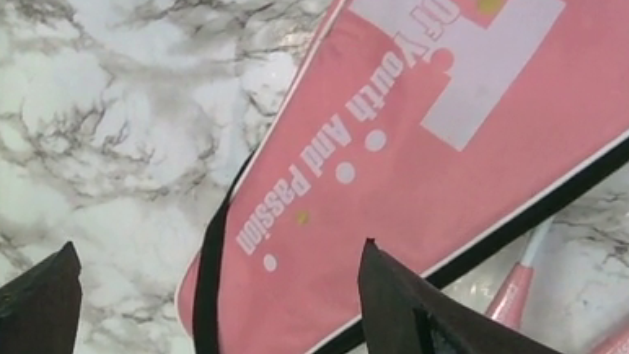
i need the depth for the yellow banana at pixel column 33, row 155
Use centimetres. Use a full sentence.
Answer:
I can't see the yellow banana here.
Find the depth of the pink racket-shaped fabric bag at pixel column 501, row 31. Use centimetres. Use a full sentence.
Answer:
The pink racket-shaped fabric bag at pixel column 501, row 31 appears at a camera distance of 30.3 cm.
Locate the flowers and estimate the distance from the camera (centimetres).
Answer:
No flowers in view, so I can't say.
